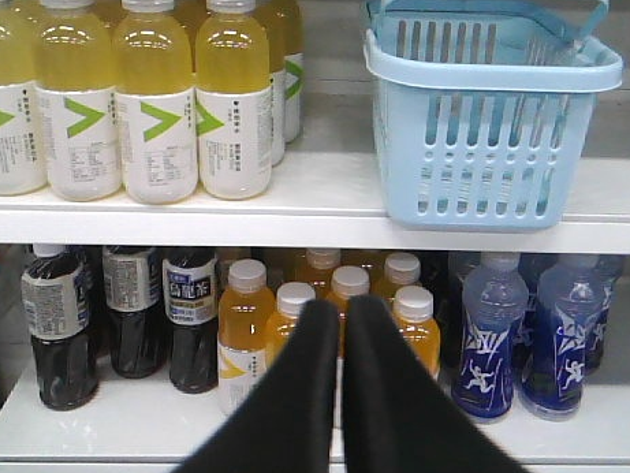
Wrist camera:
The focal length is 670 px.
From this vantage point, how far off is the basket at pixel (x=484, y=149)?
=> Roughly 52.2 centimetres
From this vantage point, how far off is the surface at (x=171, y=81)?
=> Roughly 54.6 centimetres
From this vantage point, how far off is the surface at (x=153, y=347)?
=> Roughly 82.6 centimetres
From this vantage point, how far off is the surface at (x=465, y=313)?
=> Roughly 74.6 centimetres
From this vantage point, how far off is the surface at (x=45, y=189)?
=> Roughly 61.2 centimetres
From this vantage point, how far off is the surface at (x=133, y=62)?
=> Roughly 53.6 centimetres
